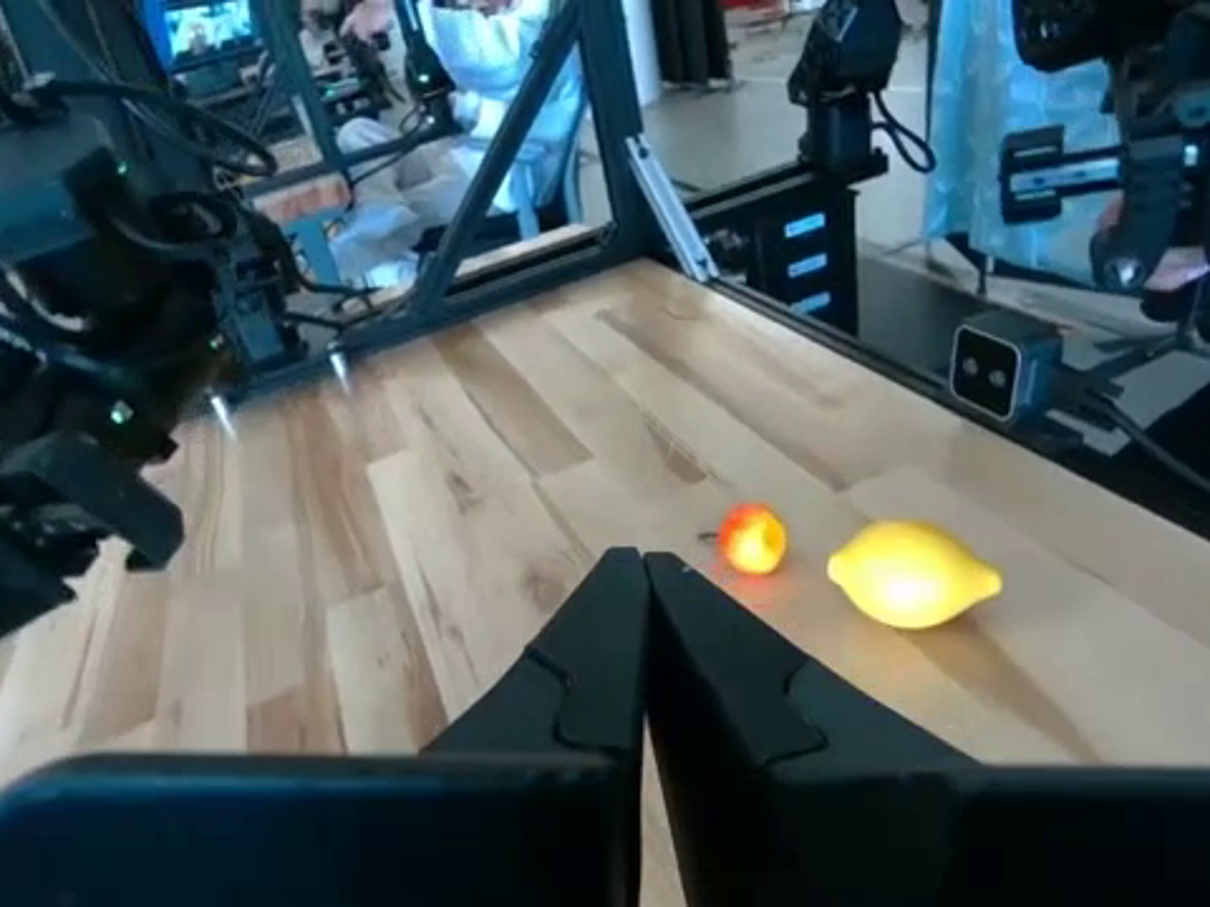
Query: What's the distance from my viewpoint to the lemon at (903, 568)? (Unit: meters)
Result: 0.321 meters
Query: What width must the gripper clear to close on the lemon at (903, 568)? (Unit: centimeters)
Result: 4.7 centimeters
